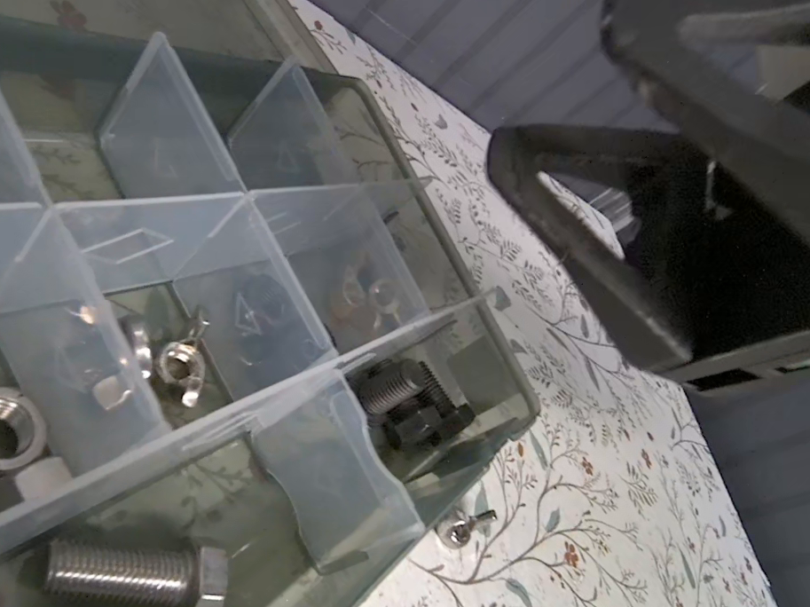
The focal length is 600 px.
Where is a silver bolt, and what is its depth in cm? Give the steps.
Position in the image: (178, 582)
Edges: (41, 582), (226, 590)
Span in the image = sqrt((226 - 41)^2 + (590 - 582)^2) = 185 px
Real span: about 4.9 cm
Distance = focal length * real span / span in the image = 600 * 4.9 / 185 = 15.9 cm
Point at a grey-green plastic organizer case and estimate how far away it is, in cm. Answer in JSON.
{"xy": [237, 220], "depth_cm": 20.8}
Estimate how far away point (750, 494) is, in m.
0.68
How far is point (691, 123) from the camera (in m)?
0.11
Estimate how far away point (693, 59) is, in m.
0.11
